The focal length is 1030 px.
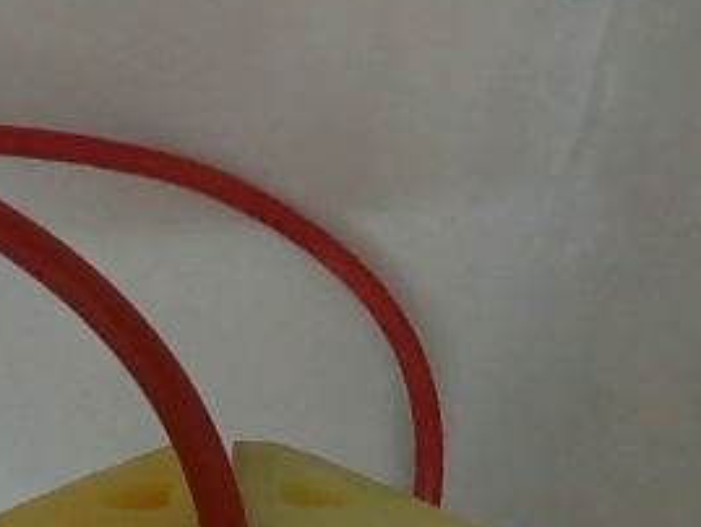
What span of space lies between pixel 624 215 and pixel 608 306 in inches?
0.43

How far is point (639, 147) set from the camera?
117mm

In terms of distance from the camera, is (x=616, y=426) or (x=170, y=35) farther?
(x=616, y=426)

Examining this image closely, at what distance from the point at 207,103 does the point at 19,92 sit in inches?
0.81

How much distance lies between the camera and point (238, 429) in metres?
0.124

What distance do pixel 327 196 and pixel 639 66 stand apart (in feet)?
0.121

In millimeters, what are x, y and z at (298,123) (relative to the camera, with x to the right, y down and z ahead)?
(-6, -16, 113)

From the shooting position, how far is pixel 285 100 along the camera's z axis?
0.368 ft

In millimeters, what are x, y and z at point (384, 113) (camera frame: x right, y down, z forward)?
(4, -17, 114)

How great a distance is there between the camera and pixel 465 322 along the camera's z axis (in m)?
0.123

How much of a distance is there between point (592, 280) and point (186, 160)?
48mm

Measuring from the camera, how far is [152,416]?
12.1cm

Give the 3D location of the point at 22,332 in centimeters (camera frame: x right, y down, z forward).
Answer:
(-3.8, 0.8, 11.6)

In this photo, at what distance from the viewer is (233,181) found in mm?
114

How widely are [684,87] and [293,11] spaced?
0.143 ft

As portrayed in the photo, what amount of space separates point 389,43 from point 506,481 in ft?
0.178

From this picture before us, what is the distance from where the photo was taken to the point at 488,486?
129mm

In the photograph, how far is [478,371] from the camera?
0.125 m

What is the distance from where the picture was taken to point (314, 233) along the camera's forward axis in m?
0.117
